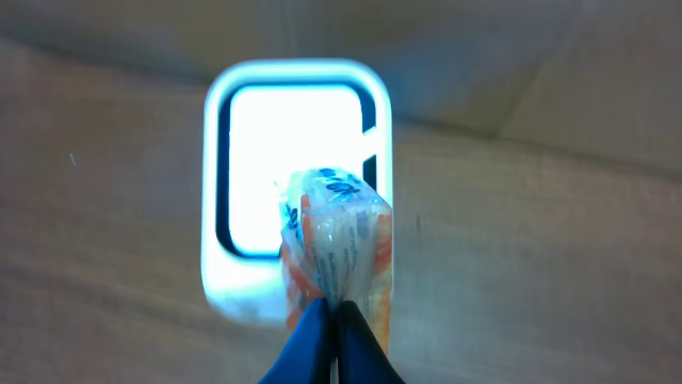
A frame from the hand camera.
> the camera and the surface at (63, 125) more than 19 cm apart? (yes/no)
yes
> Give an estimate of the distance between the surface at (634, 24) and the surface at (193, 98). (Unit: centimeters)
~26.8 cm
> the depth at the surface at (566, 98)? (Unit: centimeters)
~19.8 cm
> The surface at (642, 158) or the surface at (504, 40): which one is farther away from the camera?
the surface at (642, 158)
> Are the camera and the surface at (193, 98) separated by more than 20 cm? (yes/no)
yes
> Estimate the camera's range to the surface at (86, 345). (Unit: centimeters)
~20.0 cm
> Find the distance between the surface at (634, 24) and the camera. (Unit: centimeters)
~15.1 cm
